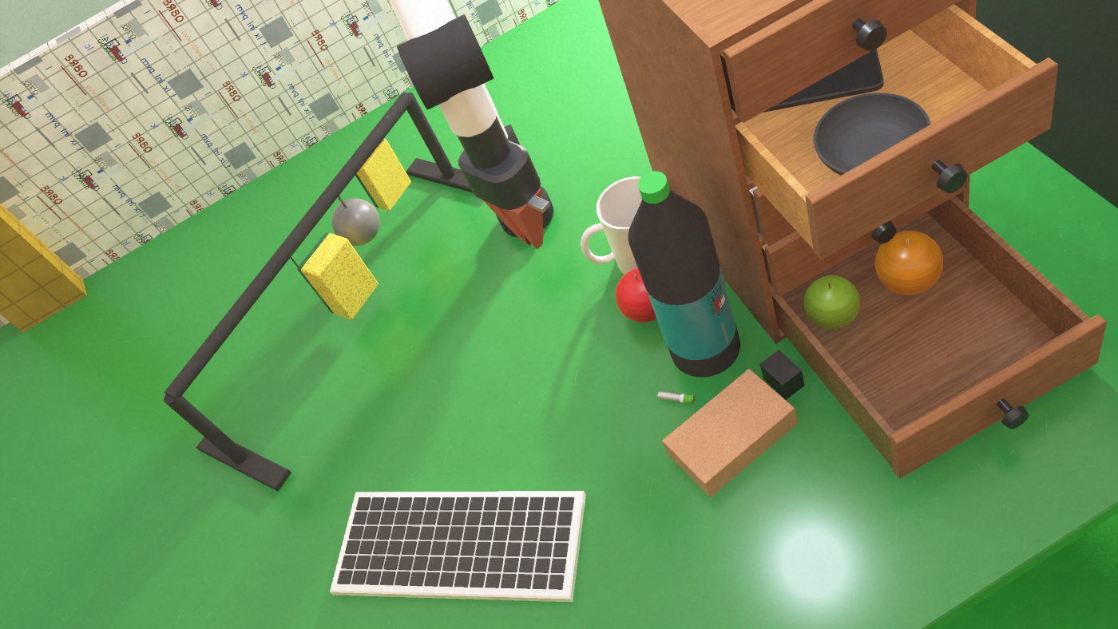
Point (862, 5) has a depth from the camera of 93 centimeters.
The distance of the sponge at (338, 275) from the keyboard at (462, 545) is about 41 centimeters.
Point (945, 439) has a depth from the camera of 109 centimeters.
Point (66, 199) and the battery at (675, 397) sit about 102 centimeters from each other.
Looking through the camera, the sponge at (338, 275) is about 140 centimeters away.
